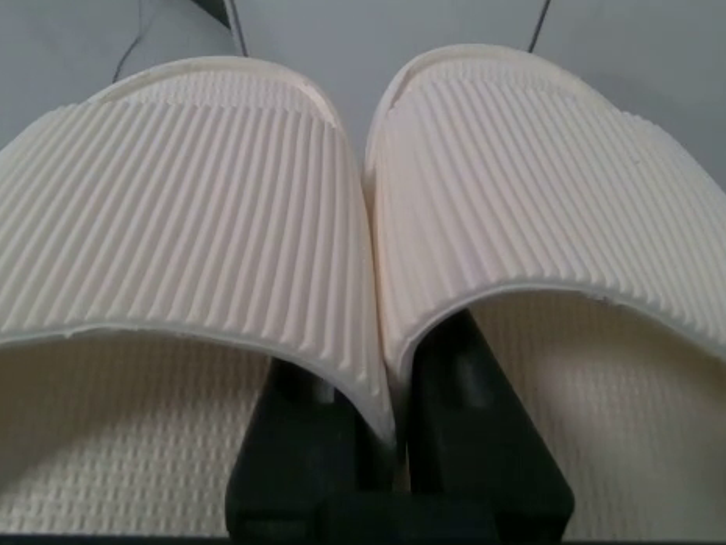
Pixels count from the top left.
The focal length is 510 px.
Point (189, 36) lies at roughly 109.1 cm from the camera.
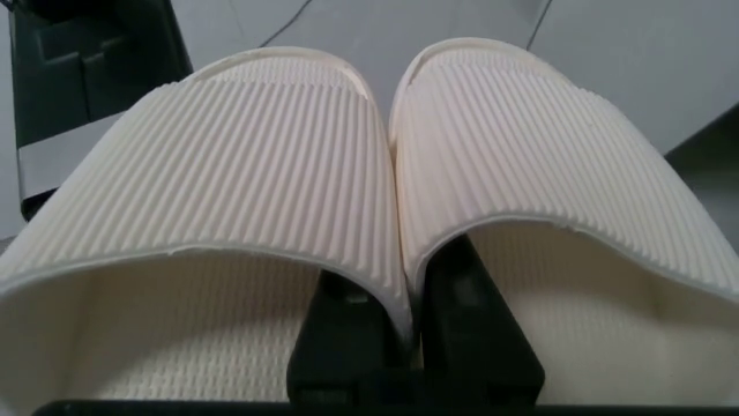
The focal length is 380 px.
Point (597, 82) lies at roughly 53.7 cm from the camera.
